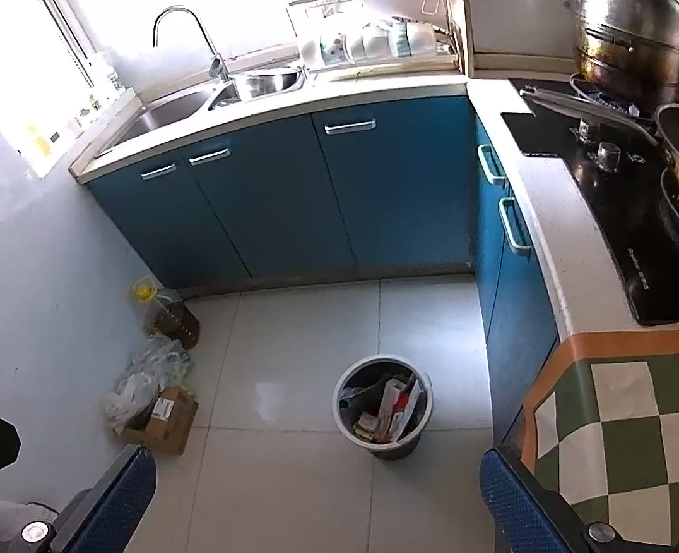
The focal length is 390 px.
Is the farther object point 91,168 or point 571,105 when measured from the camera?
point 91,168

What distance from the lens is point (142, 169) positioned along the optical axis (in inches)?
41.80

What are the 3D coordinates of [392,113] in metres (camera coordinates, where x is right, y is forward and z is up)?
(0.133, 0.908, 0.411)

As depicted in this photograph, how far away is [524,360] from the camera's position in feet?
1.995

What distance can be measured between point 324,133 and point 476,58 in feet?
1.457

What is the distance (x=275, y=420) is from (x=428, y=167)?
879mm

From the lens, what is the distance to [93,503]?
0.069 m

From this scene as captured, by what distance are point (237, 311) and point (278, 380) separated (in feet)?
1.212

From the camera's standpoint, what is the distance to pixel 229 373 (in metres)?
1.296

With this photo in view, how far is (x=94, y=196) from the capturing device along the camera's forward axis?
1136 millimetres

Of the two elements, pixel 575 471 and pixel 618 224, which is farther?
pixel 618 224

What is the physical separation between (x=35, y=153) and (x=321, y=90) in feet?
2.953

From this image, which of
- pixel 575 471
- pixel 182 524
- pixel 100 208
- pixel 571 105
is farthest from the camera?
pixel 100 208

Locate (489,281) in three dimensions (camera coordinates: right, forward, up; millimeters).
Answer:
(398, 982, -4)

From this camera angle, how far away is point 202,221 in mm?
1234

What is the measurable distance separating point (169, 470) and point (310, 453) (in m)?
0.502

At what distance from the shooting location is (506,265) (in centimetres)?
73.5

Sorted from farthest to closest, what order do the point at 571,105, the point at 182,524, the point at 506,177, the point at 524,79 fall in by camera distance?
the point at 182,524, the point at 524,79, the point at 506,177, the point at 571,105

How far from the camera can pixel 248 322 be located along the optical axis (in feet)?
4.675

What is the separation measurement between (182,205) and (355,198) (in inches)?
21.67

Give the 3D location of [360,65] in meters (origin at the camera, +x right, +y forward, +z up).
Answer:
(0.057, 0.887, 0.543)

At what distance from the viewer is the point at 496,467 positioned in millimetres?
102

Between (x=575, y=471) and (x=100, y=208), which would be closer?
(x=575, y=471)
